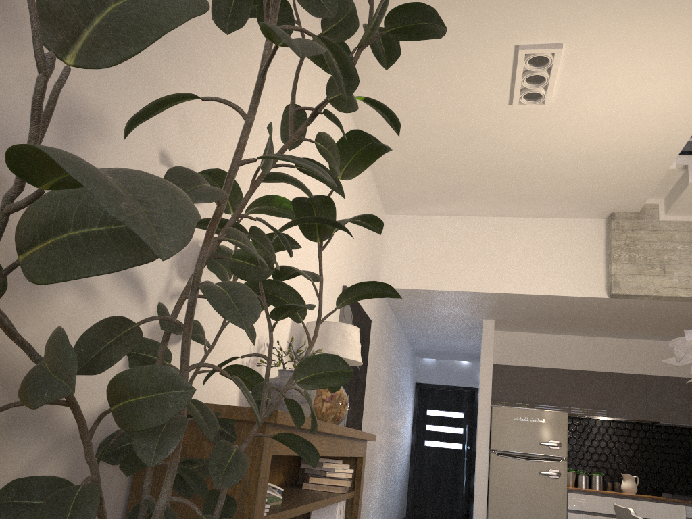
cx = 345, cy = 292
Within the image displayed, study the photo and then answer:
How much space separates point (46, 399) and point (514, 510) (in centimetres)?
661

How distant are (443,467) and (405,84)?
7.61 metres

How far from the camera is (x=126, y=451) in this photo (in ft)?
5.45

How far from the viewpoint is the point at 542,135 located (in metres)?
4.61

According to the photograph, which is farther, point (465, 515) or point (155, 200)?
point (465, 515)

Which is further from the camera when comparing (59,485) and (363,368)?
(363,368)

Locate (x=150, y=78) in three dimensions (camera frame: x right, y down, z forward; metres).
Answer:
(-0.60, -0.66, 1.84)

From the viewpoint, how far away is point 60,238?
26.5 inches

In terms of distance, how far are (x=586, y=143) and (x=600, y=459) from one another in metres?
4.18

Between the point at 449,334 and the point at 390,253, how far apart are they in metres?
2.39

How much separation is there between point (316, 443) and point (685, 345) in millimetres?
2138

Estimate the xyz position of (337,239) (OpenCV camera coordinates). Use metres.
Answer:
(-0.06, -0.38, 4.35)

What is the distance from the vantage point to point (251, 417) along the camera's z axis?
176 cm

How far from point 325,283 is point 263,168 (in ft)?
8.77

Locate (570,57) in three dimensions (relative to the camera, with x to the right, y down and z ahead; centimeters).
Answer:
(139, -145, 371)

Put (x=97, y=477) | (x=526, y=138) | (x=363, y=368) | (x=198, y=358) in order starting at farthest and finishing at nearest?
(x=363, y=368) > (x=526, y=138) > (x=198, y=358) > (x=97, y=477)

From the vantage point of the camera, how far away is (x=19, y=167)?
545mm

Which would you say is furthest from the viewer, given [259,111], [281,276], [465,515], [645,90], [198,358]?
[465,515]

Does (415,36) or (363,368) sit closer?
(415,36)

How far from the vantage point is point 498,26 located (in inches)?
138

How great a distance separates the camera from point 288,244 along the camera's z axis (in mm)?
1514

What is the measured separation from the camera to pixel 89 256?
0.65 meters

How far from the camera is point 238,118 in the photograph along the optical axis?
2.51 metres
